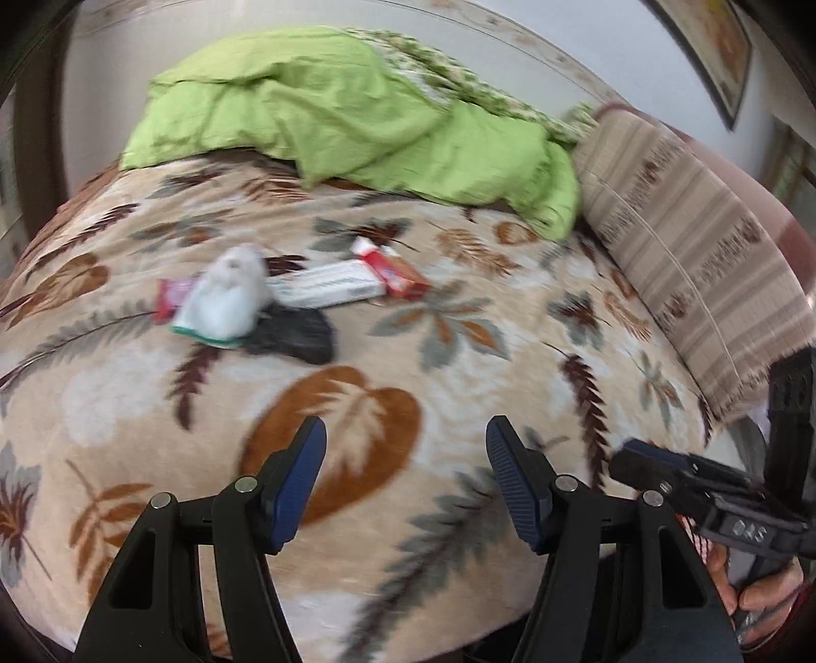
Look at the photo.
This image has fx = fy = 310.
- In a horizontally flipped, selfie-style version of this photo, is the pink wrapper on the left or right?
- Right.
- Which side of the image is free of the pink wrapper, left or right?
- Right.
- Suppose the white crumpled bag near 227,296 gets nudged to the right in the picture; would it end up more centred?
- Yes.
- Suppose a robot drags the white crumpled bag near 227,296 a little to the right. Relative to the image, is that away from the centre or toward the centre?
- Toward the centre.
